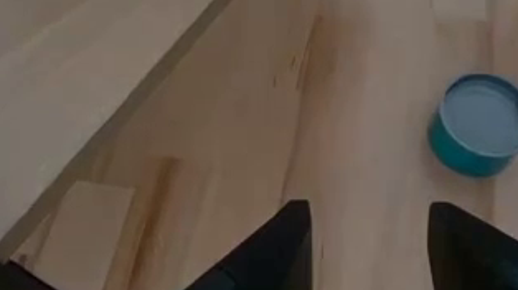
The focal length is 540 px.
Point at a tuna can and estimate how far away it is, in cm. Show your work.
Location: (480, 121)
Opposite edges: (455, 170), (506, 81)
Size in the image = √((506 − 455)² + (170 − 81)²) = 103 px
True size ≈ 7.1 cm
Depth = focal length × true size / size in the image = 540 × 7.1 / 103 = 37.2 cm
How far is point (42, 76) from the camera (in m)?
0.194
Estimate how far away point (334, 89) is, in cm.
37.7
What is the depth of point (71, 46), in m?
0.202
